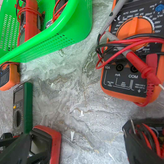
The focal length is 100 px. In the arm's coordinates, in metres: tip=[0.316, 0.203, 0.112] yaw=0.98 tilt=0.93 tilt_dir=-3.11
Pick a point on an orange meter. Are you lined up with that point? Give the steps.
Orange meter: at (138, 51)
Spot straight below the gripper: (116, 127)
Offset right in the picture ≈ 0.050 m
Offset up in the picture ≈ 0.094 m
Picture right, in the arm's axes = (cos(yaw), sin(yaw)) = (cos(0.98), sin(0.98)) = (0.557, 0.830)
Picture up, in the arm's axes = (-sin(yaw), cos(yaw)) = (-0.830, 0.557)
Move = offset right × picture right + offset up × picture up = 0.050 × (0.557, 0.830) + 0.094 × (-0.830, 0.557) = (-0.050, 0.094) m
Target = tip + move = (0.316, 0.203) + (-0.050, 0.094) = (0.266, 0.297) m
Distance to move = √((-0.050)² + 0.094²) = 0.106 m
Lined up (within 0.02 m)? 0.106 ≥ 0.02, so no
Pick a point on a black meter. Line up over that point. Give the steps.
Black meter: at (160, 144)
Spot straight below the gripper: (116, 127)
Offset right in the picture ≈ 0.057 m
Offset up in the picture ≈ -0.006 m
Picture right, in the arm's axes = (cos(yaw), sin(yaw)) = (cos(0.98), sin(0.98)) = (0.557, 0.830)
Picture up, in the arm's axes = (-sin(yaw), cos(yaw)) = (-0.830, 0.557)
Move = offset right × picture right + offset up × picture up = 0.057 × (0.557, 0.830) + (-0.006) × (-0.830, 0.557) = (0.037, 0.044) m
Target = tip + move = (0.316, 0.203) + (0.037, 0.044) = (0.353, 0.247) m
Distance to move = √(0.037² + 0.044²) = 0.057 m
Lined up already (within 0.02 m)? 0.057 ≥ 0.02, so no
